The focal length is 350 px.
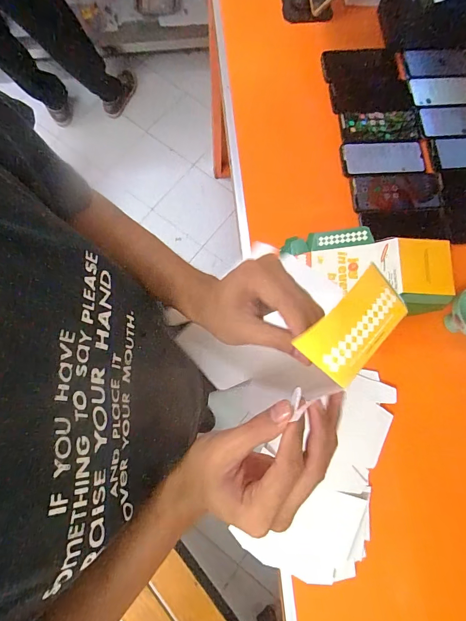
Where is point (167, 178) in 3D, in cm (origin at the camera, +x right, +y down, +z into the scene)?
(-34.0, -68.2, 182.8)

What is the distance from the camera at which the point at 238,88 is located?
3.903ft

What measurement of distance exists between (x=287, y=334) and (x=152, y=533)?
20.1 cm

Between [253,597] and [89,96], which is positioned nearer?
[253,597]

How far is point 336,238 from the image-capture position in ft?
2.037

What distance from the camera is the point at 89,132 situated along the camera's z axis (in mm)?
1831

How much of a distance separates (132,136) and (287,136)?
94.0cm

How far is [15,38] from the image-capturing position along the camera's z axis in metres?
1.544

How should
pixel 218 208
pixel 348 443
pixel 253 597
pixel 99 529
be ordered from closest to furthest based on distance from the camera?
pixel 99 529 → pixel 348 443 → pixel 253 597 → pixel 218 208

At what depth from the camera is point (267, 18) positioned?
97.8 centimetres

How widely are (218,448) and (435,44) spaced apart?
98.8 cm

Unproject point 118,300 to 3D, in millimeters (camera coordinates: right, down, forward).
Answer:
(-94, -9, 291)

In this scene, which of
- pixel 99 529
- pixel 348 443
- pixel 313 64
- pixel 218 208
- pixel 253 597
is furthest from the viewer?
pixel 218 208

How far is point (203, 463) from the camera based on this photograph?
258mm

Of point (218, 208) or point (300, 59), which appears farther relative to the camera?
point (218, 208)

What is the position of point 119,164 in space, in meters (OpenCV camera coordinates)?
(-0.600, -0.772, 1.869)

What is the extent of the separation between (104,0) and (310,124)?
1.611 meters

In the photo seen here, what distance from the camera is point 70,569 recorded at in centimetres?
21.2

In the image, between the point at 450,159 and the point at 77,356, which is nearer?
the point at 77,356

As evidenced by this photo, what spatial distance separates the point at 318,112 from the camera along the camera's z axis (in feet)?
3.768

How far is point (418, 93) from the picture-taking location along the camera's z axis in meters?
0.738

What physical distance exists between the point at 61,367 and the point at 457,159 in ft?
2.845

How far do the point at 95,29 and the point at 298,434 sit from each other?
220.7 centimetres
